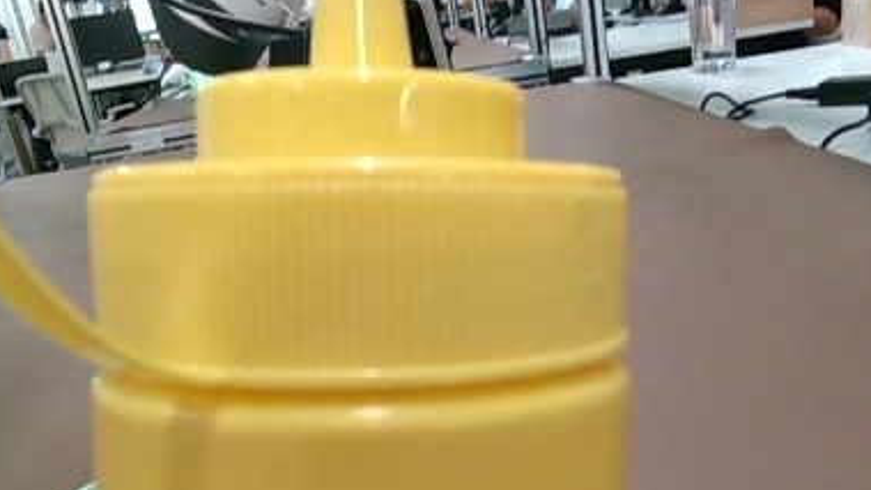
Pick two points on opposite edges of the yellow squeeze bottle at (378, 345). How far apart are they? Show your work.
True size: about 4.6 cm
Endpoints: (149, 348), (623, 342)
Size in the image = sqrt((623 - 149)^2 + (348 - 342)^2) = 474 px
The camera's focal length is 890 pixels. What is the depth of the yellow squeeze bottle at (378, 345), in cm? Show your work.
Distance = focal length * true size / size in the image = 890 * 4.6 / 474 = 8.6 cm
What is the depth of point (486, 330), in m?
0.081
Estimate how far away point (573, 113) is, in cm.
129.9
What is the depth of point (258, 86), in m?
0.088
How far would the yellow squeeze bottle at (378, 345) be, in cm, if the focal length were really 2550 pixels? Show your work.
Distance = focal length * true size / size in the image = 2550 * 4.6 / 474 = 24.7 cm
